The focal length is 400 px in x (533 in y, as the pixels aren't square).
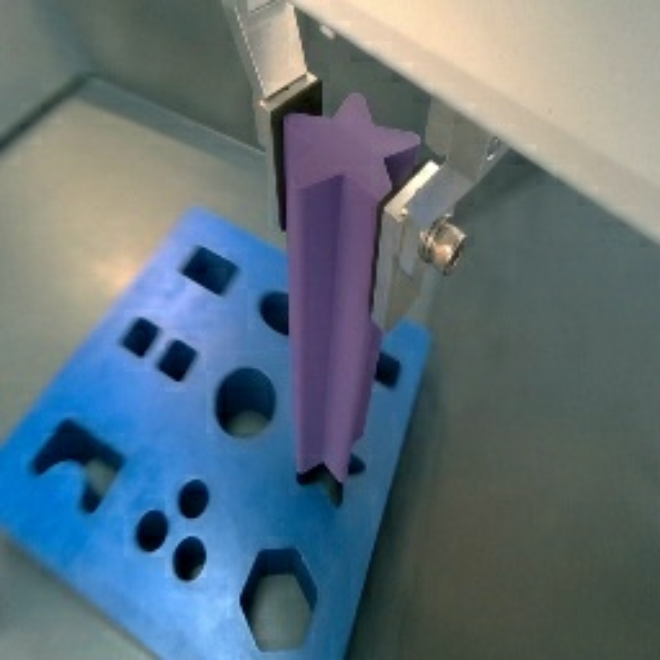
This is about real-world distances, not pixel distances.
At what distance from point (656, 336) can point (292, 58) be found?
234mm

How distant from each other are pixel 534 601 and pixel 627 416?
0.09m

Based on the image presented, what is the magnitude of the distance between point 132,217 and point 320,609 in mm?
345

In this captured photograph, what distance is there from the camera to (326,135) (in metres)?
0.12

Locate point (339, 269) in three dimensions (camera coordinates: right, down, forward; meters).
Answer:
(0.005, -0.015, 0.132)

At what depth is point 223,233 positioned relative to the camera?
13.84 inches

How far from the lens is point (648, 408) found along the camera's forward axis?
0.693 ft

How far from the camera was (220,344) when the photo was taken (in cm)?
29.9

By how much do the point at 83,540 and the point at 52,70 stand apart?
46.8cm

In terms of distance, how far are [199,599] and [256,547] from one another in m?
0.04

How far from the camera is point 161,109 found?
0.51 m

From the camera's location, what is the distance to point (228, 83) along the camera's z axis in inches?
18.54

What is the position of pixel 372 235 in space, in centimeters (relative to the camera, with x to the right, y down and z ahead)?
(1.4, -2.0, 11.6)

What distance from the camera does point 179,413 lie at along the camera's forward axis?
0.886ft

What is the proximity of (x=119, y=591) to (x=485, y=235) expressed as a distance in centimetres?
37.2

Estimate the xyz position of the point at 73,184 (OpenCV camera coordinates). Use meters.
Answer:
(-0.270, -0.118, 0.432)

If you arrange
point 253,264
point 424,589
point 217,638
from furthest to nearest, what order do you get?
point 253,264 > point 424,589 > point 217,638

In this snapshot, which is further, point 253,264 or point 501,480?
point 253,264

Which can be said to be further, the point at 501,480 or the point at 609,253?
the point at 609,253

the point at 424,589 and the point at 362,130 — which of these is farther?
the point at 424,589

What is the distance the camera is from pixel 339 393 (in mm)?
170

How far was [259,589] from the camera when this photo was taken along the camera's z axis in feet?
0.89

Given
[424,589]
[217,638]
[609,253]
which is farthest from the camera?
[609,253]
